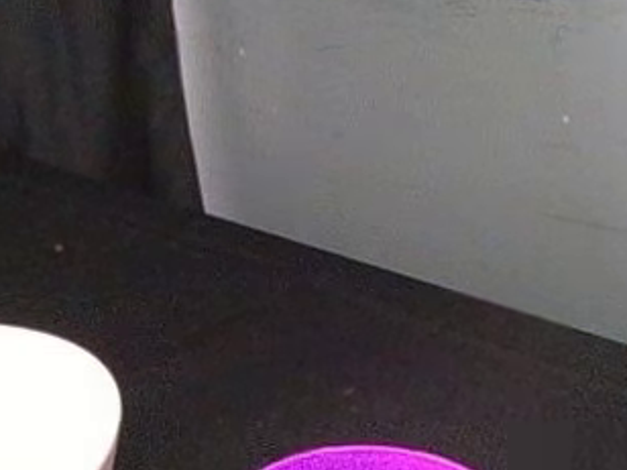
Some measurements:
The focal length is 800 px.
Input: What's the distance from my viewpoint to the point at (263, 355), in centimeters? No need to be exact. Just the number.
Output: 40
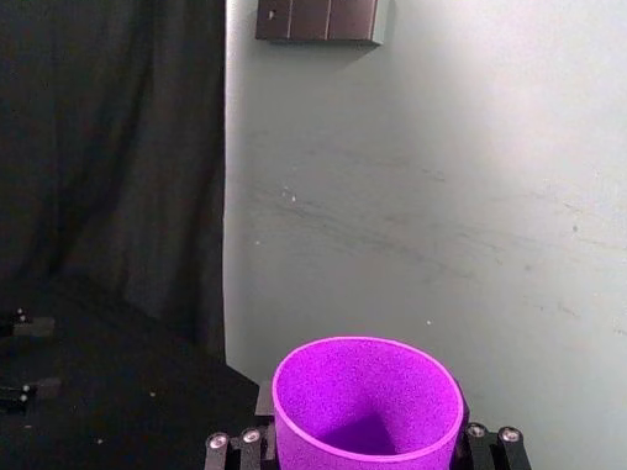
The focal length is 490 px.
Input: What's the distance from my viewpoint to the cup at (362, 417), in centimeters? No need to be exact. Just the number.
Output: 16
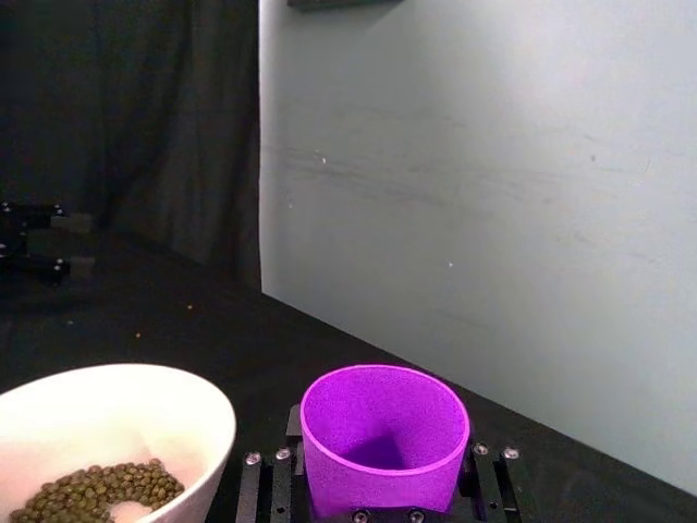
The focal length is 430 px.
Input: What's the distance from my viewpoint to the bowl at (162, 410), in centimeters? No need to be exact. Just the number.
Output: 27
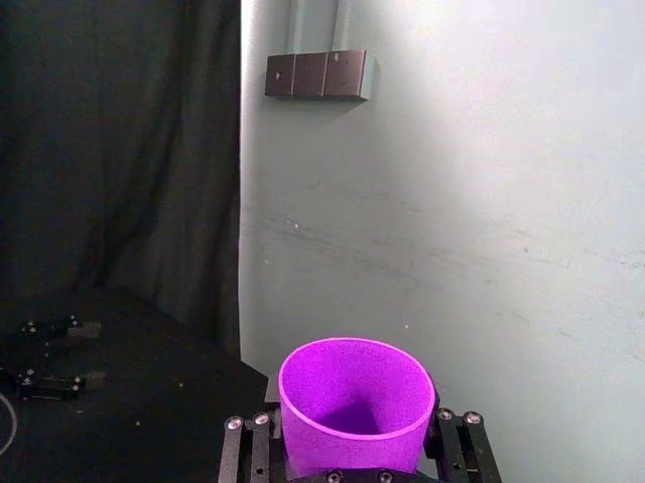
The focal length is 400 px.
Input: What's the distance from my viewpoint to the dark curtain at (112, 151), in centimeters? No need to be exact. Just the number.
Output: 84
